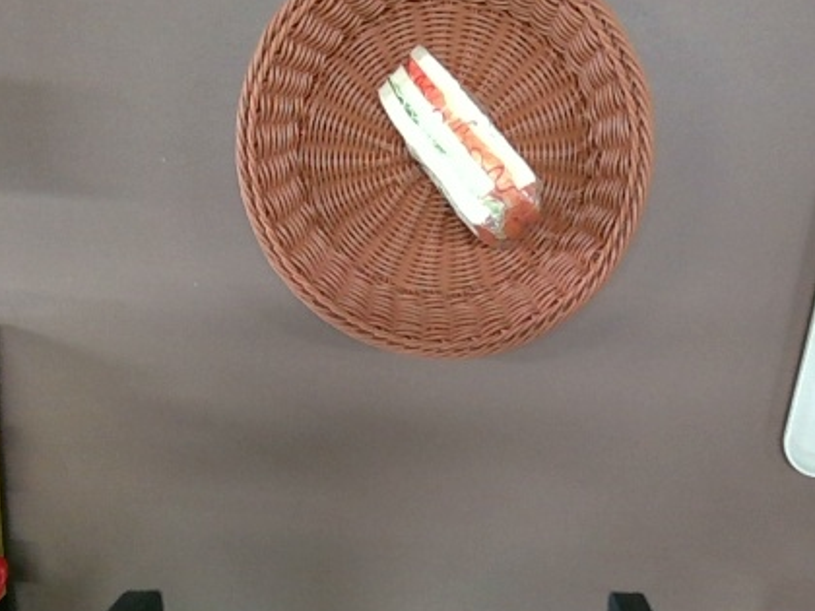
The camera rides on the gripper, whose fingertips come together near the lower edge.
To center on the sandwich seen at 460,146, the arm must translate right.
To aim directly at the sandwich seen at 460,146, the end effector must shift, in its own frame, up.
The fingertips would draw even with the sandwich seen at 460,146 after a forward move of 0.355m.
